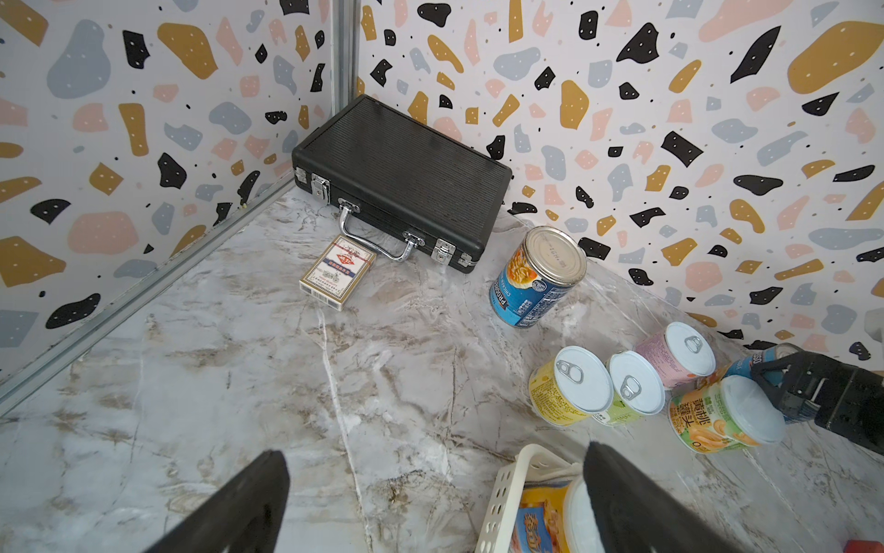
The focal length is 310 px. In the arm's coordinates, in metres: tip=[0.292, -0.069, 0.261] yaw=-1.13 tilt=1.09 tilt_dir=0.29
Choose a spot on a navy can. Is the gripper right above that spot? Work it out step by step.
Navy can: at (544, 269)
Going straight down, the gripper lands at: (362, 499)
Offset right in the picture ≈ 0.174 m
Offset up in the picture ≈ 0.210 m
Picture right, in the arm's axes = (cos(yaw), sin(yaw)) = (cos(-1.13), sin(-1.13)) = (0.427, -0.904)
Picture up, in the arm's axes = (-sin(yaw), cos(yaw)) = (0.904, 0.427)
Move = offset right × picture right + offset up × picture up = 0.174 × (0.427, -0.904) + 0.210 × (0.904, 0.427) = (0.264, -0.068) m
Target = tip + move = (0.292, -0.069) + (0.264, -0.068) = (0.556, -0.137) m
Distance to move = √(0.264² + (-0.068)²) = 0.273 m
Lined up (within 0.02 m)? 0.273 ≥ 0.02, so no
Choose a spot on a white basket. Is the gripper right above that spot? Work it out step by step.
White basket: at (538, 465)
Going straight down, the gripper lands at: (362, 499)
Offset right in the picture ≈ 0.151 m
Offset up in the picture ≈ 0.023 m
Picture right, in the arm's axes = (cos(yaw), sin(yaw)) = (cos(-1.13), sin(-1.13)) = (0.427, -0.904)
Picture up, in the arm's axes = (-sin(yaw), cos(yaw)) = (0.904, 0.427)
Move = offset right × picture right + offset up × picture up = 0.151 × (0.427, -0.904) + 0.023 × (0.904, 0.427) = (0.085, -0.127) m
Target = tip + move = (0.292, -0.069) + (0.085, -0.127) = (0.377, -0.196) m
Distance to move = √(0.085² + (-0.127)²) = 0.153 m
Lined up (within 0.02 m)? 0.153 ≥ 0.02, so no
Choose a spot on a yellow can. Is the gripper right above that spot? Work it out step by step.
Yellow can: at (569, 386)
Going straight down, the gripper lands at: (362, 499)
Offset right in the picture ≈ 0.211 m
Offset up in the picture ≈ 0.098 m
Picture right, in the arm's axes = (cos(yaw), sin(yaw)) = (cos(-1.13), sin(-1.13)) = (0.427, -0.904)
Picture up, in the arm's axes = (-sin(yaw), cos(yaw)) = (0.904, 0.427)
Move = offset right × picture right + offset up × picture up = 0.211 × (0.427, -0.904) + 0.098 × (0.904, 0.427) = (0.179, -0.149) m
Target = tip + move = (0.292, -0.069) + (0.179, -0.149) = (0.471, -0.218) m
Distance to move = √(0.179² + (-0.149)²) = 0.233 m
Lined up (within 0.02 m)? 0.233 ≥ 0.02, so no
